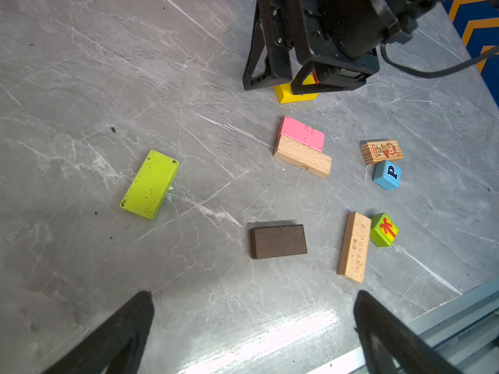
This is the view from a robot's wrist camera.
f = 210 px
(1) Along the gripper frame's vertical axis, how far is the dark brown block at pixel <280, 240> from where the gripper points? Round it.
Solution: 7 centimeters down
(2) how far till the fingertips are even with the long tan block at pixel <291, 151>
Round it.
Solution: 19 centimeters
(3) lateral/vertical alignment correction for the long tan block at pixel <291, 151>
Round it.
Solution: 5 centimeters right; 0 centimeters up
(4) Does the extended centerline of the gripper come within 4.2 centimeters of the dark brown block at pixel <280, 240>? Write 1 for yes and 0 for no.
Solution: 0
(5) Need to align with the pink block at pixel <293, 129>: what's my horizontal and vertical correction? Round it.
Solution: 5 centimeters right; 2 centimeters up
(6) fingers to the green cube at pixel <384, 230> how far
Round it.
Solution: 24 centimeters
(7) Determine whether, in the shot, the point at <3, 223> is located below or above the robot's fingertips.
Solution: above
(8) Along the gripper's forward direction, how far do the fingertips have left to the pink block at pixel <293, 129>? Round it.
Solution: 21 centimeters
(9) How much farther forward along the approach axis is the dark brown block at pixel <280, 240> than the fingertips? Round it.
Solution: 11 centimeters
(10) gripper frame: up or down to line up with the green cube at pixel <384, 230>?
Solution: down
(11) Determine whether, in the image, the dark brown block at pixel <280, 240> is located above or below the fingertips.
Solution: above
